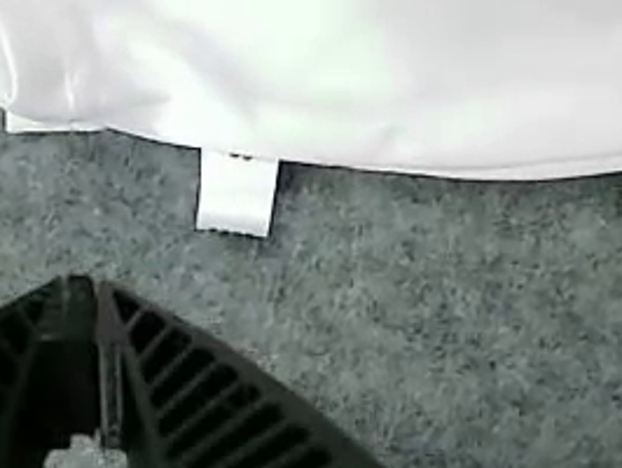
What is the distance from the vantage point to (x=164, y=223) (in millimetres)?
215

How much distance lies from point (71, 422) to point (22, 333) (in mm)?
12

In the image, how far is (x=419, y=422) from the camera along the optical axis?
0.24 meters

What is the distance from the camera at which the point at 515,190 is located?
223 mm

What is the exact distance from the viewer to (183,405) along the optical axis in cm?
10.8

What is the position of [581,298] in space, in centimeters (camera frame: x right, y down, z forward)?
(5.4, 1.3, 23.2)

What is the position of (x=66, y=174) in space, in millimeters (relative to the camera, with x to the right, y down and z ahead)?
(-49, -12, 209)

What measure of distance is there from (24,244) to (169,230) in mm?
30

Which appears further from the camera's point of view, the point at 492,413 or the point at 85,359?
the point at 492,413

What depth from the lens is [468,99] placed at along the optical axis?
212 mm

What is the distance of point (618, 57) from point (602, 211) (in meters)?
0.03

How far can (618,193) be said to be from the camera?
0.23m

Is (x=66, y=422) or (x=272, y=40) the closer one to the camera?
(x=66, y=422)

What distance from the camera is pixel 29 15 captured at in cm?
19.4

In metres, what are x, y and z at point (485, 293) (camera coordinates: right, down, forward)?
(0.035, 0.012, 0.229)

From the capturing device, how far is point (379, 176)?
218mm

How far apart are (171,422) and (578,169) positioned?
0.435 ft

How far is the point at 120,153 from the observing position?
8.23 inches

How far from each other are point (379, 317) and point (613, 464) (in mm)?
60

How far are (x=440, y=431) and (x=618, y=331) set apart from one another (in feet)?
0.14

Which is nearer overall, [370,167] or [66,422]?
[66,422]
